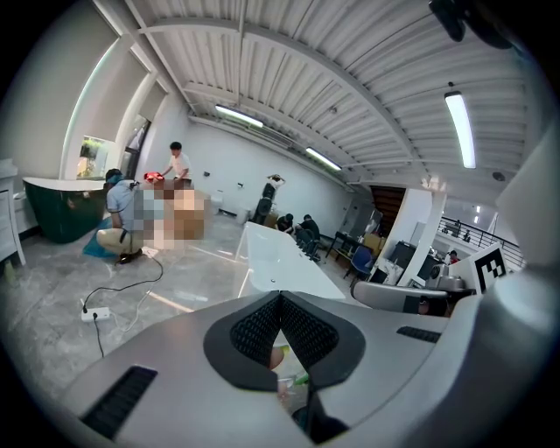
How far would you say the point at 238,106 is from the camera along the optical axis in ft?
7.542

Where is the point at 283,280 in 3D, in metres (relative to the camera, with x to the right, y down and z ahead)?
(0.080, 0.699, 1.604)

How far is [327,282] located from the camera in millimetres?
1046

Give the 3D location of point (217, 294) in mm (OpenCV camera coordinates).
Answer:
(-593, 682, 1155)

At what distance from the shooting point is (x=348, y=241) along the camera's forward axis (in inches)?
123.91

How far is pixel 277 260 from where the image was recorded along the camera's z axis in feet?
6.411

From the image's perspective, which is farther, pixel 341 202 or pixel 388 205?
pixel 341 202

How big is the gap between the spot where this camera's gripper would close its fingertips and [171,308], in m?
1.237

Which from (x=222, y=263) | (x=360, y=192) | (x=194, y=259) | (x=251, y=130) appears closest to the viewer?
(x=194, y=259)

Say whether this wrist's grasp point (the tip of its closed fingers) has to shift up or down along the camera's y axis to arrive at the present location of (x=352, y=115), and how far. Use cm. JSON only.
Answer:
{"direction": "up", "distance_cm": 194.4}

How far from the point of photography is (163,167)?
280.2 centimetres

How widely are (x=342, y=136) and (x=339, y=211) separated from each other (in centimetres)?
325.0

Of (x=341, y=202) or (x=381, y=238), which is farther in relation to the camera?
(x=341, y=202)

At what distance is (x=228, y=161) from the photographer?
150.80 inches

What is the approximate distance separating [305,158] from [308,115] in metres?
2.004

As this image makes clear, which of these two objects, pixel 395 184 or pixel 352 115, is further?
pixel 395 184

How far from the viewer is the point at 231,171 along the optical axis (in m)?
3.932

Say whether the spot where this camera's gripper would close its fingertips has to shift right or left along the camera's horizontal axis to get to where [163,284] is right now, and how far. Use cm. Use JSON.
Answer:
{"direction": "left", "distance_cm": 105.4}

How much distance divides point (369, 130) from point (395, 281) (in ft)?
9.484

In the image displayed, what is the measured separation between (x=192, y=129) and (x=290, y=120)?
3.172 meters

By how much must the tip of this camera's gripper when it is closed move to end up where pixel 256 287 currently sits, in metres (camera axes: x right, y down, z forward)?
(-0.122, 0.286, 0.571)

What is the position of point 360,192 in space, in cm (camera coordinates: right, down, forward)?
(316.3, -123.7, 447.8)

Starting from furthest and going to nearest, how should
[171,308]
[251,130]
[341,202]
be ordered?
[341,202]
[251,130]
[171,308]

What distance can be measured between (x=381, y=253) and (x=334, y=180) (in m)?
2.854

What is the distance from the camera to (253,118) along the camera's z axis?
249.2 cm

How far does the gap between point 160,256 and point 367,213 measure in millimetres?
4755

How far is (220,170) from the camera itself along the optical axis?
384.7cm
